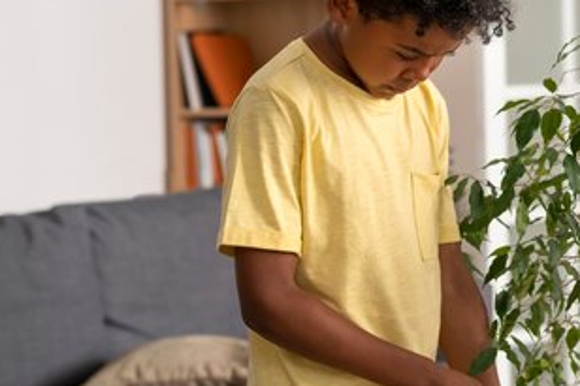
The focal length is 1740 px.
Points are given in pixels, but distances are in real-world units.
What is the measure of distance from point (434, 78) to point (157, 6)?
0.99 metres

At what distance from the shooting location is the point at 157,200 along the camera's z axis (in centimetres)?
421

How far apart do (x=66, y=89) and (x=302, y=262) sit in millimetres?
3101

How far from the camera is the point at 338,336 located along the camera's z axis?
1710 millimetres

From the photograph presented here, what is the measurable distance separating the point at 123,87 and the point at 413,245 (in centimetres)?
332

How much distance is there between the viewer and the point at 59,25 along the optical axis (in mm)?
4785

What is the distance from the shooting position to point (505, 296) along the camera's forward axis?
197 cm

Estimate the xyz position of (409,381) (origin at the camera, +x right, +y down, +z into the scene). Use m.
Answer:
(0.12, 0.19, 1.71)

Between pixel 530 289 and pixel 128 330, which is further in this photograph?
pixel 128 330

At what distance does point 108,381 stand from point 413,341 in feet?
6.17

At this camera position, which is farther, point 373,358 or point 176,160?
point 176,160

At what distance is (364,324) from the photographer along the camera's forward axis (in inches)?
70.1

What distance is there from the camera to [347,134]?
1.78 metres

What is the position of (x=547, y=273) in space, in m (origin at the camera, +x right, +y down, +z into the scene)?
(0.29, 0.09, 1.96)

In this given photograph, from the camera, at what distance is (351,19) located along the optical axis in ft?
5.82

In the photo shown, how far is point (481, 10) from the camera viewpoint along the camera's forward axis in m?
1.72

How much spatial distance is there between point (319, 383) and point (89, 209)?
2.34 meters

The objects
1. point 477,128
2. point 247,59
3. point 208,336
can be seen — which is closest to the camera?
point 208,336

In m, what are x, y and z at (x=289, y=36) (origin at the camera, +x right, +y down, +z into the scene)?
(0.00, -0.50, 5.57)

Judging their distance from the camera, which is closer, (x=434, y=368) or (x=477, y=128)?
(x=434, y=368)

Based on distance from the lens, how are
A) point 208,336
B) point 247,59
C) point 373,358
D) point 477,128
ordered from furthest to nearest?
point 247,59 > point 477,128 > point 208,336 > point 373,358

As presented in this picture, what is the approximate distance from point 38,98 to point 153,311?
3.13 ft

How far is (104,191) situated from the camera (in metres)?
4.95
